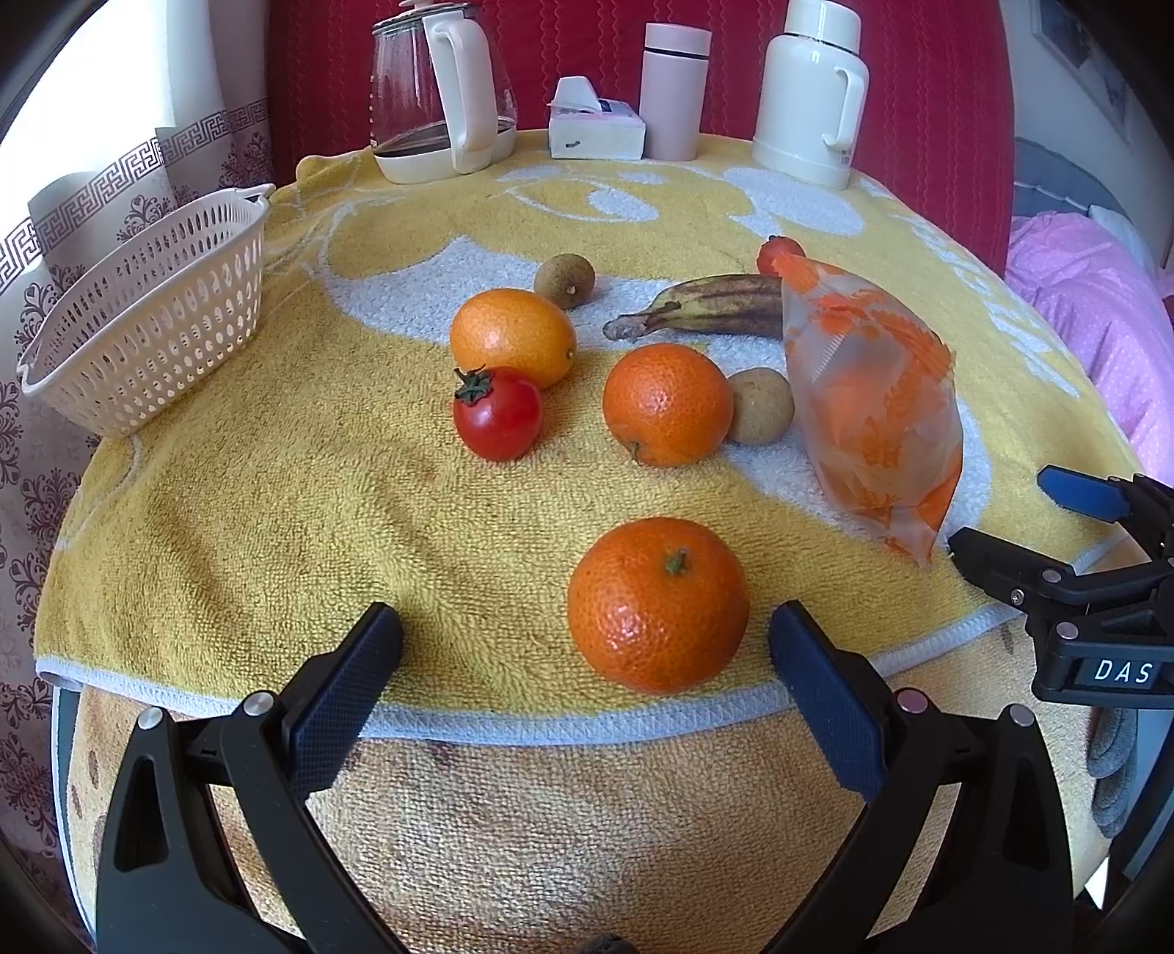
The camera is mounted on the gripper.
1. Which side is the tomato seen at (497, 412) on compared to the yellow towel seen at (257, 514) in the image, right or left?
right
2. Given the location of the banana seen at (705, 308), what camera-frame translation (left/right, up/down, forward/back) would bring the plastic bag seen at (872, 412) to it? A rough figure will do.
left by 2 cm / up by 5 cm / forward by 8 cm
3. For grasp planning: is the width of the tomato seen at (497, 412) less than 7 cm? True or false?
true
